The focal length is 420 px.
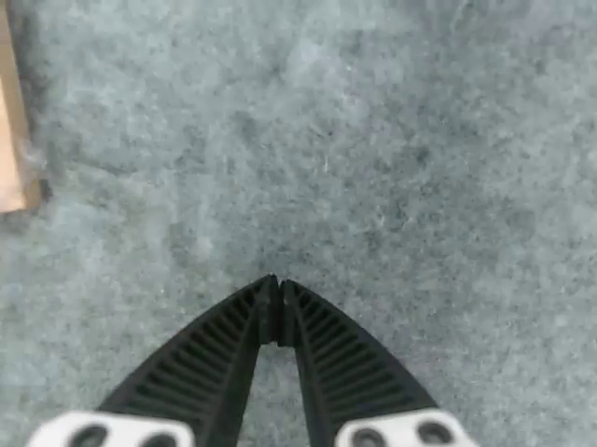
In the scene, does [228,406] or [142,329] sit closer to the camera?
[228,406]

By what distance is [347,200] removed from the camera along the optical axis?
0.425ft

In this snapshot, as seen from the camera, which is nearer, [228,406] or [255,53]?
[228,406]

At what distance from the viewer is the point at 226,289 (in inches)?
5.03

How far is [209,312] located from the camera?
10.7cm

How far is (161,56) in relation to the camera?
0.121 metres

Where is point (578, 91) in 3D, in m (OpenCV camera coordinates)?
(0.086, -0.042, 0.134)

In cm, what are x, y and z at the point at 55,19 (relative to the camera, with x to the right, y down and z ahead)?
(-7.1, -5.8, 11.8)

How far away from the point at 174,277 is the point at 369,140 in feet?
0.237

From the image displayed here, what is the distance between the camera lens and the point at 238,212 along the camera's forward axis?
12.6 centimetres

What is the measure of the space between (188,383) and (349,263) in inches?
2.41

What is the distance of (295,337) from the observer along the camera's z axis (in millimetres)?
113

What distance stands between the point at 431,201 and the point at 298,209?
1.64 inches

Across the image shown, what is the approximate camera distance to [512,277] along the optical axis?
5.38 inches

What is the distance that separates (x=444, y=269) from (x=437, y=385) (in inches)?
1.50

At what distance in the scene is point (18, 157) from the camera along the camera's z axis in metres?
0.115

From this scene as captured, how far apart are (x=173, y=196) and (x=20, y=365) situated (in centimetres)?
6.7

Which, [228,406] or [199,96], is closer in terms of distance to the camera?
[228,406]

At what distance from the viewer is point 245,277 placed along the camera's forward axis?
0.128 meters

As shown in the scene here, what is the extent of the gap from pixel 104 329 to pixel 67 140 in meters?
0.056

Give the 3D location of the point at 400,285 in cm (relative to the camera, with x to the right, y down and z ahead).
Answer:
(3.0, 2.0, 13.3)
